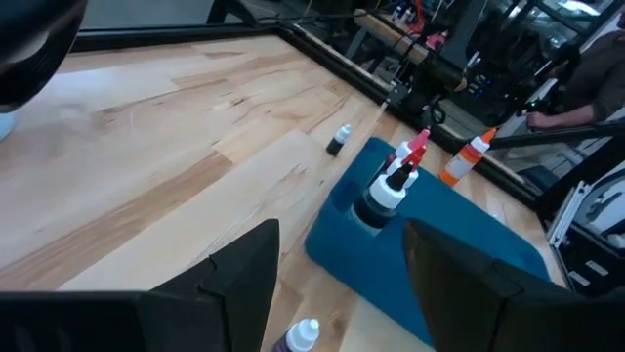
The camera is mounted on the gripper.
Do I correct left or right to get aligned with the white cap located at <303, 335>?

left

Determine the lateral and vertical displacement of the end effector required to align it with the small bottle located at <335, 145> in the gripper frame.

1.8 cm to the right, 5.3 cm down

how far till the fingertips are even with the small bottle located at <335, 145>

34.4 cm

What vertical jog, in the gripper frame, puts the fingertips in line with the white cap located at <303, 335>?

10.5 cm down

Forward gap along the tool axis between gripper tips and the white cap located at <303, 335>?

5.6 cm

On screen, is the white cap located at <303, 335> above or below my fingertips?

below

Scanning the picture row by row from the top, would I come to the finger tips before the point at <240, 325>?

yes

